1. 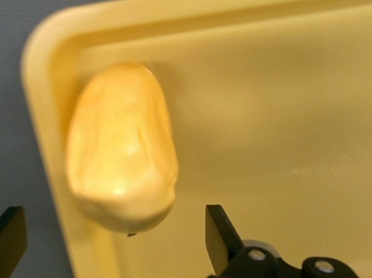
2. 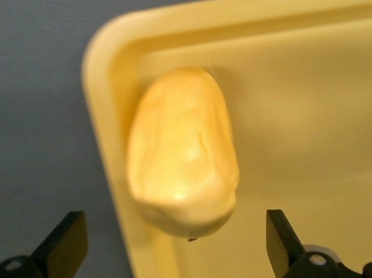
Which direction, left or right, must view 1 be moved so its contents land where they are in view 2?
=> right
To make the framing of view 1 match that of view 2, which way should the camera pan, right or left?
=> left
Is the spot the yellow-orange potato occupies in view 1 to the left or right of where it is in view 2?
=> left
